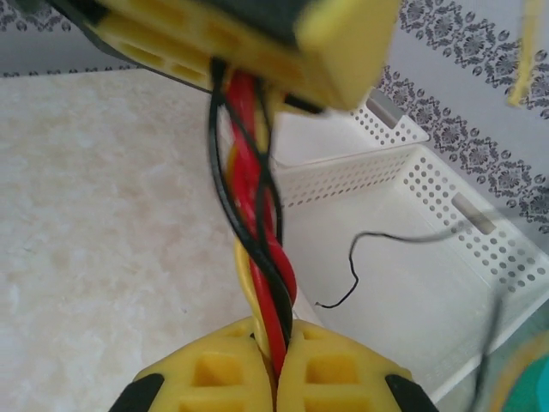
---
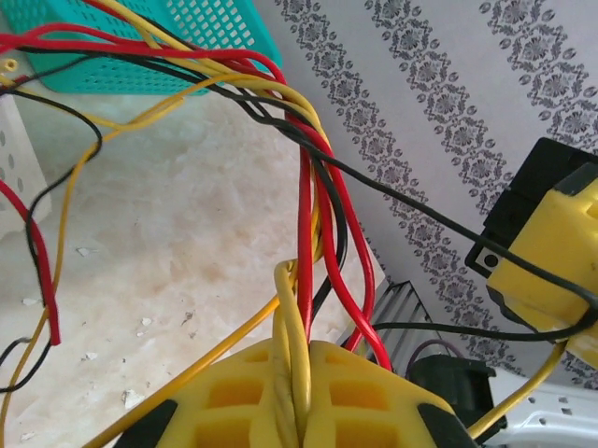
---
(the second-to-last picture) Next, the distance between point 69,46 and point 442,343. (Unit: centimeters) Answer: Somewhere around 70.1 centimetres.
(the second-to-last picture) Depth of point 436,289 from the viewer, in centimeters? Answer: Close to 43.1 centimetres.
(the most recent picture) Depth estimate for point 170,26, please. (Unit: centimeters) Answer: Its depth is about 46.4 centimetres.
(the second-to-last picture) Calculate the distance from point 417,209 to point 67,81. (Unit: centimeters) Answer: 57.6 centimetres
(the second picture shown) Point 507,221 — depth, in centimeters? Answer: Somewhere near 16.2 centimetres.
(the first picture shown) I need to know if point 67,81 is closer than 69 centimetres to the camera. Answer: Yes
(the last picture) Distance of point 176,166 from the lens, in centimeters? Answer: Roughly 38.6 centimetres from the viewpoint.
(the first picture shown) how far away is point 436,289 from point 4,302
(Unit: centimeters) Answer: It's about 46.3 centimetres.
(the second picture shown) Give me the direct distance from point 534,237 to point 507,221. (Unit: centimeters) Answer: The distance is about 6.8 centimetres.
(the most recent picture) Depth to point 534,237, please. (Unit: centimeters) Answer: That's 10.1 centimetres.
